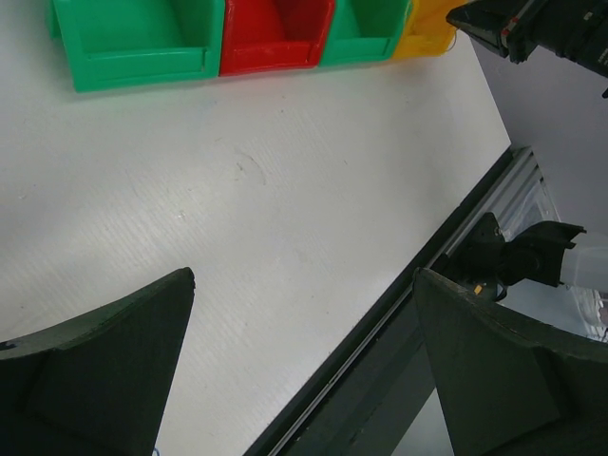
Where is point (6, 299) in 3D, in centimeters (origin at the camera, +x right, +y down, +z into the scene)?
(-22.1, 4.8, 27.1)

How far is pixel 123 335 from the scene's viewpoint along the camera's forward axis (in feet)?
0.305

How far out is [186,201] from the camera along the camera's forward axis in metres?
0.349

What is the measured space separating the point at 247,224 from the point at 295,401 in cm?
19.9

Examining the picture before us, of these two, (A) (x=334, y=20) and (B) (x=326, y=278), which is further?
(B) (x=326, y=278)

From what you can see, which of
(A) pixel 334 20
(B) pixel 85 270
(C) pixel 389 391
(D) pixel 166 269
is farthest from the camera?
(C) pixel 389 391

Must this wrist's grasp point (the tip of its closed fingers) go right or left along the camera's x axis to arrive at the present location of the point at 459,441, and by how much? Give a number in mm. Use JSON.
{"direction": "right", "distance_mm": 45}

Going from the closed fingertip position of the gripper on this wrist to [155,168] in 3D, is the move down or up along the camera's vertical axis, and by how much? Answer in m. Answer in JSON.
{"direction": "up", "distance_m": 0.076}

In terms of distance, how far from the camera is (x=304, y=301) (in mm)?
416

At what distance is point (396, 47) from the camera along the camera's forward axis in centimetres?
46.3

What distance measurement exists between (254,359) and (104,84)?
28.1 cm

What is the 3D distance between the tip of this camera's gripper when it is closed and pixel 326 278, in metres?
0.288

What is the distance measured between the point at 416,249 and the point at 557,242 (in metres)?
0.169

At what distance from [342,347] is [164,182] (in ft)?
0.891

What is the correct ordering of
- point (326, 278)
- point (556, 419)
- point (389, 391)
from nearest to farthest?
point (556, 419)
point (326, 278)
point (389, 391)

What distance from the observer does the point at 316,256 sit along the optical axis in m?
0.429

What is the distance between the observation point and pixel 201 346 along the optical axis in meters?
0.350

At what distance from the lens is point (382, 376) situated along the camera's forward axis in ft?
1.544

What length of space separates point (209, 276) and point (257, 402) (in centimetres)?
13.9

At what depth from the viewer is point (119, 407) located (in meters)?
0.091

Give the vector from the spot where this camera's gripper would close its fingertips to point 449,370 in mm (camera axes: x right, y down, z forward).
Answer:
(45, 24, -38)

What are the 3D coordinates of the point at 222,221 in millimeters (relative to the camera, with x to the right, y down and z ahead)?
(-82, -12, 368)

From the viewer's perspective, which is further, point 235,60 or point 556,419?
point 235,60

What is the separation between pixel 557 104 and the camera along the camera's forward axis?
0.651m

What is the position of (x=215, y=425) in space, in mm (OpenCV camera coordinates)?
(-87, 182, 352)

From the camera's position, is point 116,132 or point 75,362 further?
point 116,132

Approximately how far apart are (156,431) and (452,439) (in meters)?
0.090
